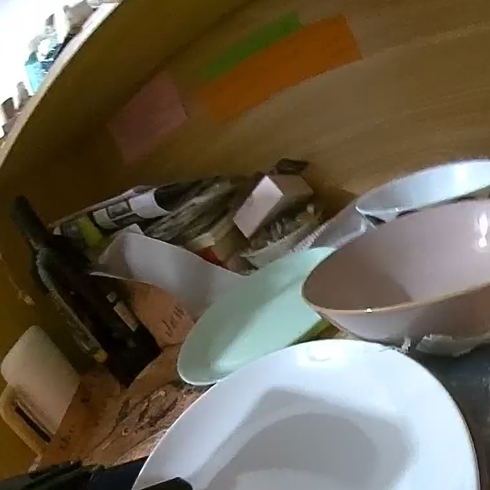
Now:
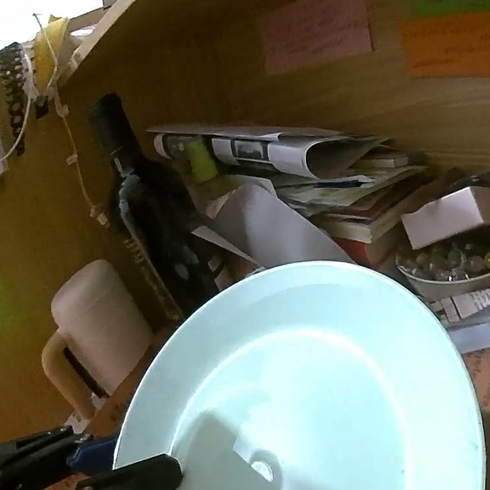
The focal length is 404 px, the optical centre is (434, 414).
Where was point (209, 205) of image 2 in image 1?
[100, 256]
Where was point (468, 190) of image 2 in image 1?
[267, 178]
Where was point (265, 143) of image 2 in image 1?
[127, 199]
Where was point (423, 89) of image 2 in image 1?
[227, 129]
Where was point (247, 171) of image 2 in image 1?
[122, 227]
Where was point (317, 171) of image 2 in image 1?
[167, 207]
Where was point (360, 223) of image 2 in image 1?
[204, 232]
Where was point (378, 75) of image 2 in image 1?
[196, 132]
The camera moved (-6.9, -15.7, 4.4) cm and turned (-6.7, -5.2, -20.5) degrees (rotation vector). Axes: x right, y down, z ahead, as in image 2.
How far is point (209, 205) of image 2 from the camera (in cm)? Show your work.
Same point in image 1: (100, 256)
Lens distortion: too large to triangulate
Depth ≈ 27.2 cm
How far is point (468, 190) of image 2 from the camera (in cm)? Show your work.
Same point in image 1: (267, 178)
Lens distortion: too large to triangulate
Depth ≈ 28.3 cm
